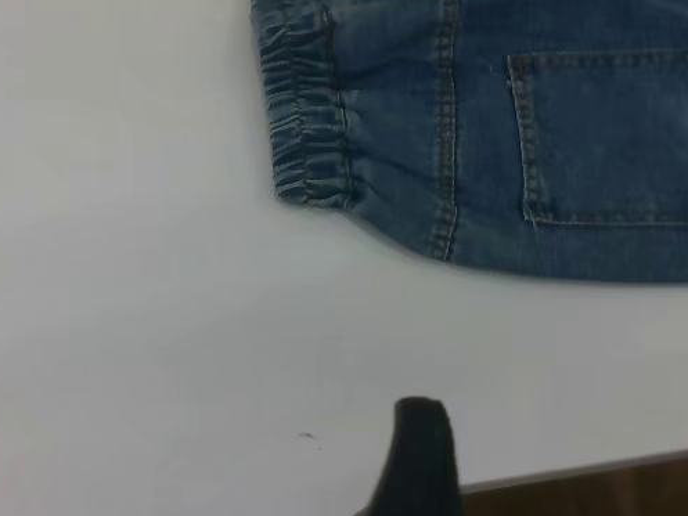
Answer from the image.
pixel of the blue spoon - Blue spoon not visible
